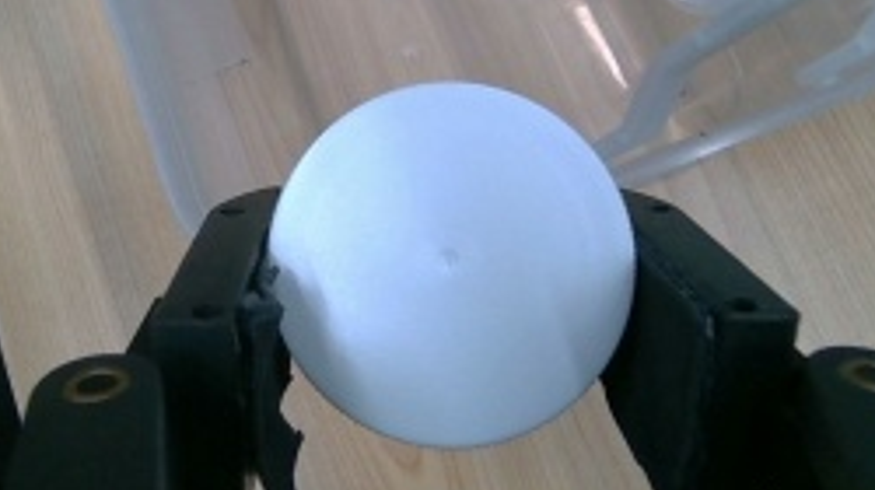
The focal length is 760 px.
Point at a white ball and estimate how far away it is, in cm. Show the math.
Pixel: (453, 257)
Endpoints: (274, 266), (635, 266)
Size in pixels = 635 − 274 = 361 px
Actual size ≈ 3.5 cm
Depth = focal length × actual size ÷ size in pixels = 760 × 3.5 ÷ 361 = 7.4 cm
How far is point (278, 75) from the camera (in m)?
0.274
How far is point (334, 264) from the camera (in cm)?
7.3
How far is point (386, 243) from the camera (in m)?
0.072
